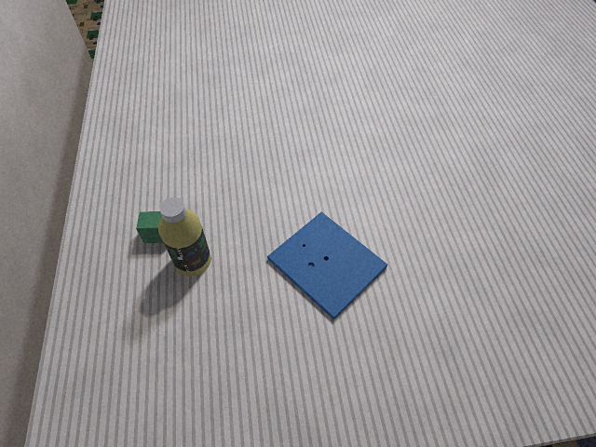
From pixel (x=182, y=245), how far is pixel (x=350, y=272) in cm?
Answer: 24
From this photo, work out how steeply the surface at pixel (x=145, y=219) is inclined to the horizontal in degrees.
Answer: 0
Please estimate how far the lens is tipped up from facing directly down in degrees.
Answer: 35
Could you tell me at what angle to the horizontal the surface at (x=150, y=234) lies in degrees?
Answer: 90
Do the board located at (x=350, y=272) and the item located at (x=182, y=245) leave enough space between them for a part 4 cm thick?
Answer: Yes.
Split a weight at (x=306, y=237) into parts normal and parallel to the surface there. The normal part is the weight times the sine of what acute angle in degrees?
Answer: 90
